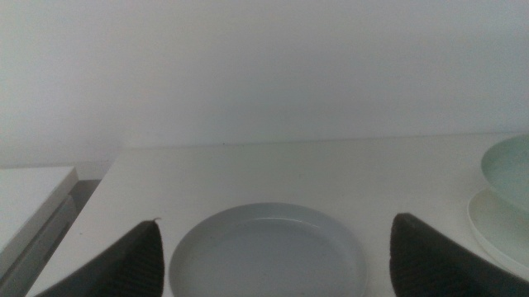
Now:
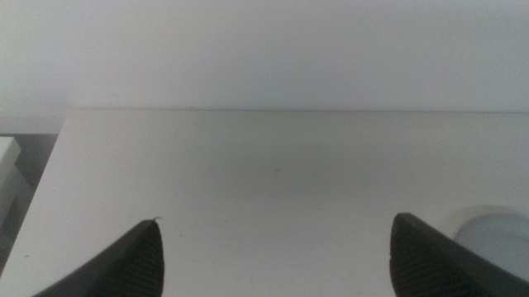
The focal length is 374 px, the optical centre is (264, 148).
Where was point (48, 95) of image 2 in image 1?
[105, 138]
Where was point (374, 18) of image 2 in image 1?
[370, 47]
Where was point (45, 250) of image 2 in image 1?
[95, 234]
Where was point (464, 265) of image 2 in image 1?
on the gripper
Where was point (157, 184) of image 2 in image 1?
[195, 190]
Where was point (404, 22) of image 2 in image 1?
[396, 49]
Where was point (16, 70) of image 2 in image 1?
[83, 115]
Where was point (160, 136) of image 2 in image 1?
[198, 162]
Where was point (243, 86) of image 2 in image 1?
[268, 118]
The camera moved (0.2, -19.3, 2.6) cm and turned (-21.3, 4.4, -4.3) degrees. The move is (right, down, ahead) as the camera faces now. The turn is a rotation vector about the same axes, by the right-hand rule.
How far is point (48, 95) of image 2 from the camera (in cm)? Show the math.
In image 1: (105, 138)
Lens distortion: small
Without the rotation = (105, 138) rotated by (21.3, -4.4, 4.3) degrees = (60, -28)
Disparity in y = -28 − 95 = -123 px
Pixels from centre = -28 − 148 = -176 px
Depth = (focal length × move down − pixels from centre × move ahead) / disparity = (374 × (-19.3) − (-176) × 2.6) / (-123) = (-7218.2 − (-457.6)) / (-123) = -6760.6 / (-123) = 55.0 cm
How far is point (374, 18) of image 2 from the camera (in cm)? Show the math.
In image 1: (370, 47)
Lens distortion: small
Without the rotation = (370, 47) rotated by (21.3, -4.4, 4.3) degrees = (371, -114)
Disparity in y = -114 − 18 = -132 px
Pixels from centre = -114 − 148 = -262 px
Depth = (focal length × move down − pixels from centre × move ahead) / disparity = (374 × (-19.3) − (-262) × 2.6) / (-132) = (-7218.2 − (-681.2)) / (-132) = -6537 / (-132) = 49.5 cm
